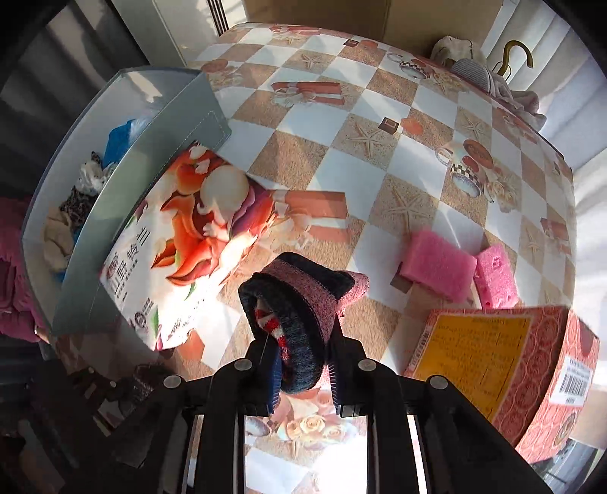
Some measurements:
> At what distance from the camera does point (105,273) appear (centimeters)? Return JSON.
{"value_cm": 14.9}
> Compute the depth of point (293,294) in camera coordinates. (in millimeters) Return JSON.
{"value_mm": 102}
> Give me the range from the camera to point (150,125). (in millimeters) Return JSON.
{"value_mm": 133}
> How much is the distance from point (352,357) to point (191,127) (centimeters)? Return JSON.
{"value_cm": 22.5}
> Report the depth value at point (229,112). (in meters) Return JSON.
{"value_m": 0.245}
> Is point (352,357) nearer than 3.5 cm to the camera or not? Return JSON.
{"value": false}
